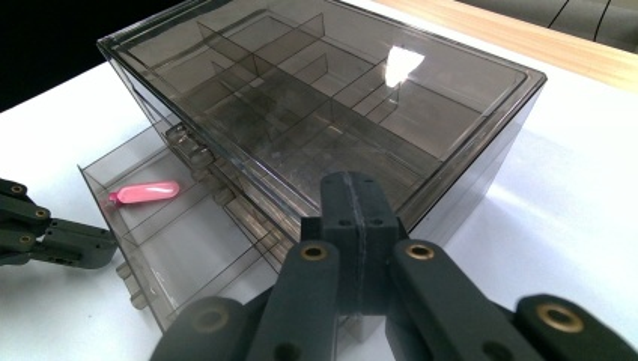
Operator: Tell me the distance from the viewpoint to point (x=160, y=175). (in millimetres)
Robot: 277 mm
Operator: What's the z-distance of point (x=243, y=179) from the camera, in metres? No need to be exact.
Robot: 0.14 m
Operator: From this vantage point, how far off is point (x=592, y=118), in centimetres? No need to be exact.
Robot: 26 cm
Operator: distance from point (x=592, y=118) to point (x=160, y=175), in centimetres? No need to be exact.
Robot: 36 cm
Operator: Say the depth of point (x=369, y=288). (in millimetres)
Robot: 79 mm
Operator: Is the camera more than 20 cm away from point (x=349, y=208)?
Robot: no
